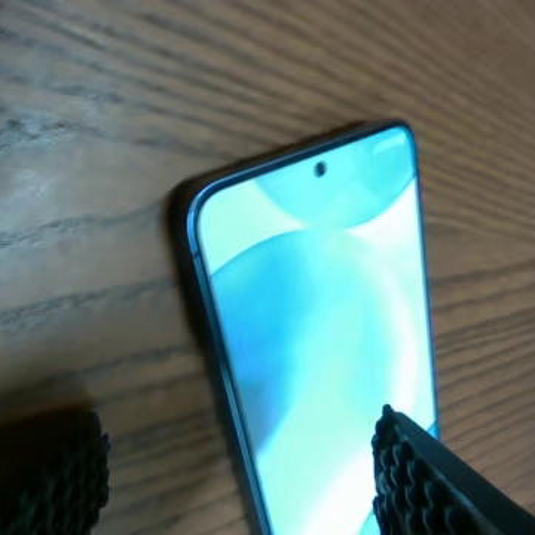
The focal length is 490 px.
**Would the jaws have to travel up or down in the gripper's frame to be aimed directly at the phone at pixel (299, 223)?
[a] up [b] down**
a

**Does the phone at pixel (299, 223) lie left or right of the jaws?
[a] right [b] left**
a

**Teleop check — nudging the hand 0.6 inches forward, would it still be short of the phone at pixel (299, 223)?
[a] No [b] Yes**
b

